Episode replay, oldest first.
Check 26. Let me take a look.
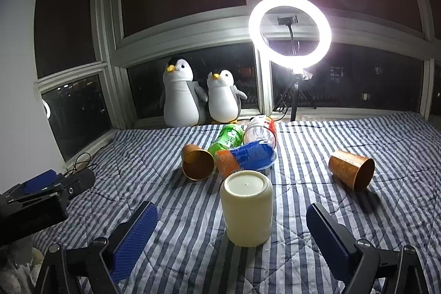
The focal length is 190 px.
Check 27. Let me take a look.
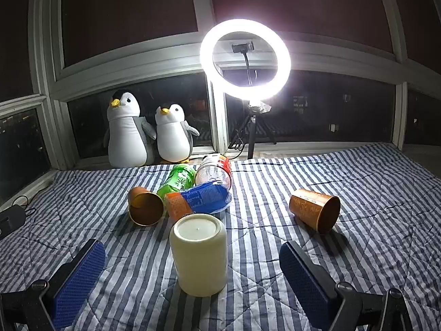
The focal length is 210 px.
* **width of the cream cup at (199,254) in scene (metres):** 0.068
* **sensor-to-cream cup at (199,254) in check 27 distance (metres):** 0.229
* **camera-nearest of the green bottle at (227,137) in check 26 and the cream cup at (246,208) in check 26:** cream cup
